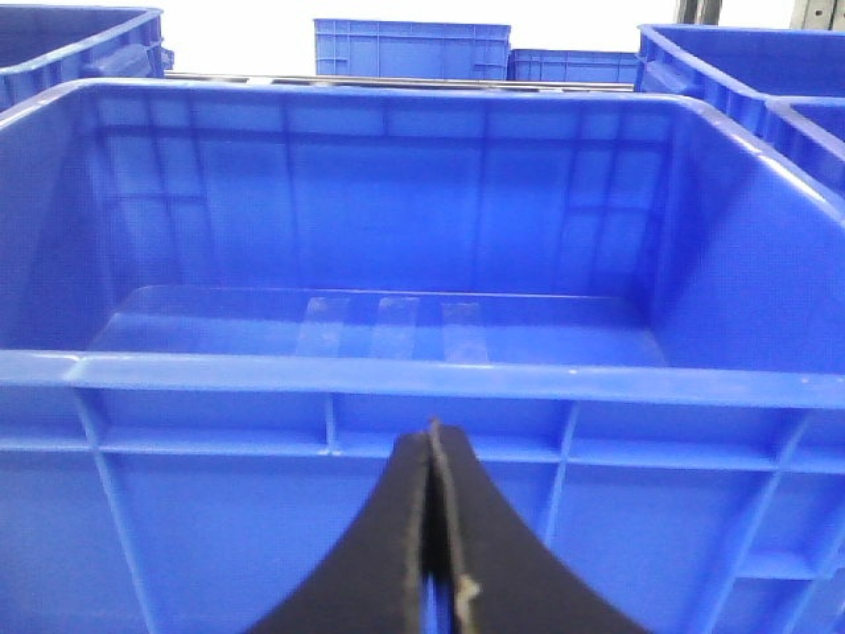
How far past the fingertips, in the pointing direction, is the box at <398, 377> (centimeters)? Approx. 5.1 cm.
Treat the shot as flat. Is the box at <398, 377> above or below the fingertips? Above.
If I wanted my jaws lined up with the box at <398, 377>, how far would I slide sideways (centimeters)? Left: 0.8 cm.
